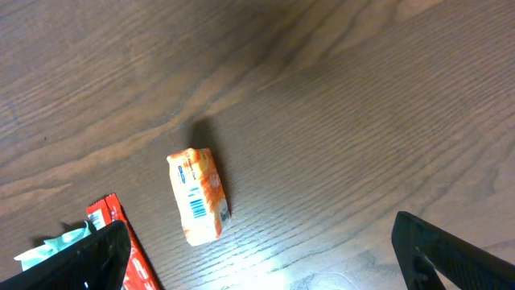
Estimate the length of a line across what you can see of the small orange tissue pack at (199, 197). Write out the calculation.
Actual span ≈ 7.4 cm
Endpoints: (187, 149), (211, 240)
Span in the image = √((211 − 187)² + (240 − 149)²) = 94 px
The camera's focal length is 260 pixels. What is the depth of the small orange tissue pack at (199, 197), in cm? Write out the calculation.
Distance = focal length × actual span ÷ span in the image = 260 × 7.4 ÷ 94 = 20.5 cm
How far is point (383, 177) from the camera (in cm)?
24.3
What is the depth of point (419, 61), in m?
0.242
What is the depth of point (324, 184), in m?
0.247
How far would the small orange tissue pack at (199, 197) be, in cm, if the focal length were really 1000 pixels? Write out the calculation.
Distance = focal length × actual span ÷ span in the image = 1000 × 7.4 ÷ 94 = 78.7 cm
